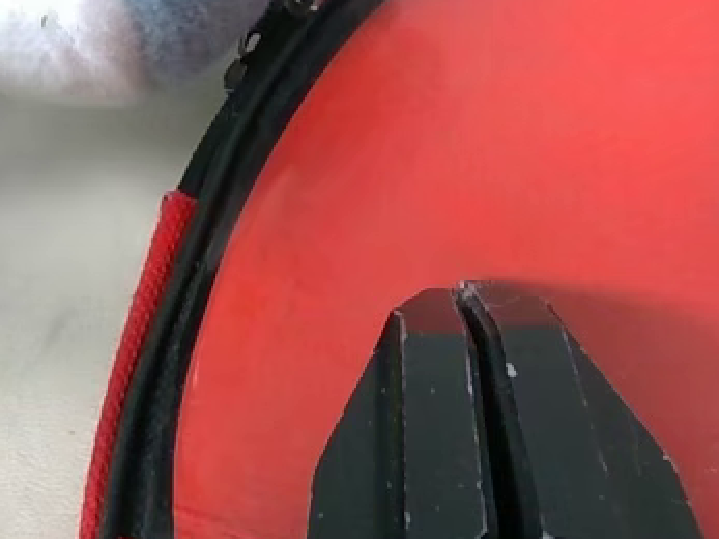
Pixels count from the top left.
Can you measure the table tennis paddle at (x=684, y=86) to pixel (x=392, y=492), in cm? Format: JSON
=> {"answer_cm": 7.2}
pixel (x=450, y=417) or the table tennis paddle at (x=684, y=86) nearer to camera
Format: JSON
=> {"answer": "pixel (x=450, y=417)"}
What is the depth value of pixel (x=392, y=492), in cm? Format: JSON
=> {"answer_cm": 6.6}
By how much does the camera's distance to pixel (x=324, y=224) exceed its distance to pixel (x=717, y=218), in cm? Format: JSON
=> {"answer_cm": 2.0}
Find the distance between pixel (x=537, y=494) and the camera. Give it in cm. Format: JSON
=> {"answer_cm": 6.4}
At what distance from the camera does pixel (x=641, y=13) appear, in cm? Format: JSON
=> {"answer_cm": 11.4}
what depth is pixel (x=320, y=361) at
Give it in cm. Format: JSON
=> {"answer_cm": 11.1}
